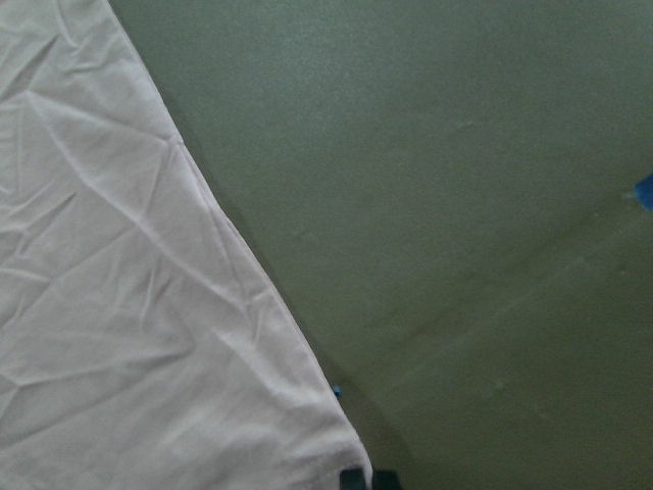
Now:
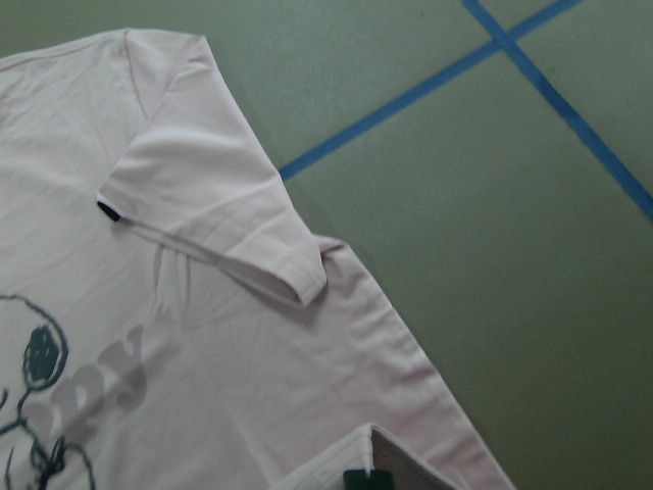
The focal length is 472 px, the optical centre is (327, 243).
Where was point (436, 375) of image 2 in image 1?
out of view
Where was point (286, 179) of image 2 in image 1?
out of view
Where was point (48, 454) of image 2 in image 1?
out of view
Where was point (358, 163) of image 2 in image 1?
out of view
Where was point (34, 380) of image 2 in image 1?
out of view
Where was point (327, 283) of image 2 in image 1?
out of view
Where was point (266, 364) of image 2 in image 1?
out of view
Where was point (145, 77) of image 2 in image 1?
out of view
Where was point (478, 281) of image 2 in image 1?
out of view
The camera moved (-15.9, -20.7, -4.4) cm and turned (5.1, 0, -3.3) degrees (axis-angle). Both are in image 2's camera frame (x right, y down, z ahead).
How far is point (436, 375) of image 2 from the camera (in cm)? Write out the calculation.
Match in image 1: out of view, so can't triangulate
Depth by eye ~ 27.3 cm
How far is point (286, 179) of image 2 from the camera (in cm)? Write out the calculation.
Match in image 1: out of view, so can't triangulate
Depth by eye ~ 32.4 cm
